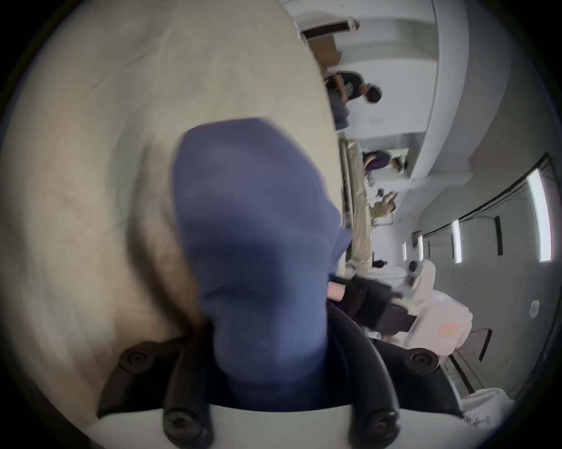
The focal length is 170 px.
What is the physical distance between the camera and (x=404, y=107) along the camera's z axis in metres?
1.95
